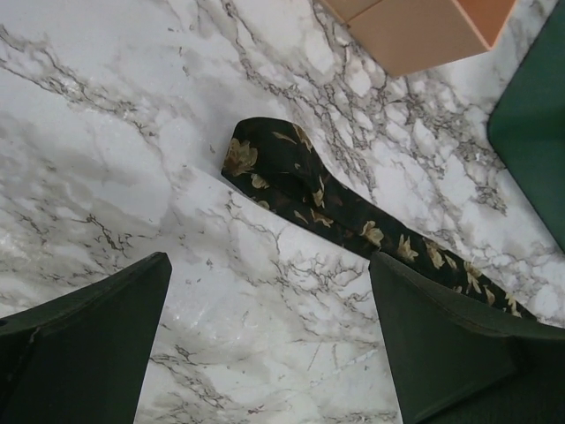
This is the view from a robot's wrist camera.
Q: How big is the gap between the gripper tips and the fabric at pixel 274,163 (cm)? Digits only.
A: 8.5
